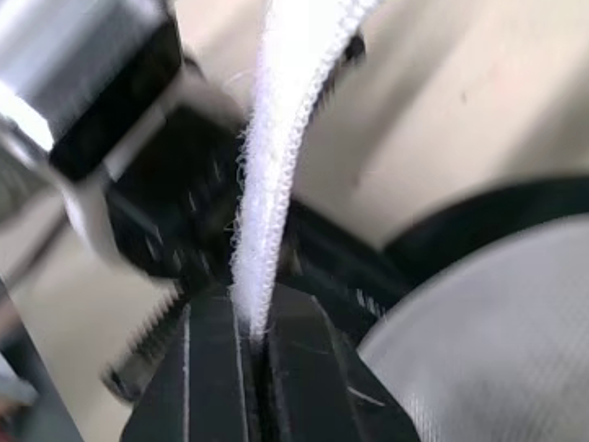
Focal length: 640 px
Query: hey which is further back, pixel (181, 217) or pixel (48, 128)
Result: pixel (181, 217)
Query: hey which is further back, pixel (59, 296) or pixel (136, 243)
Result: pixel (59, 296)
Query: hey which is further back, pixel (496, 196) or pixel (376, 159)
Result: pixel (376, 159)
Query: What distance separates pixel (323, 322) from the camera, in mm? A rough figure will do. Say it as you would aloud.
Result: seventy-nine millimetres
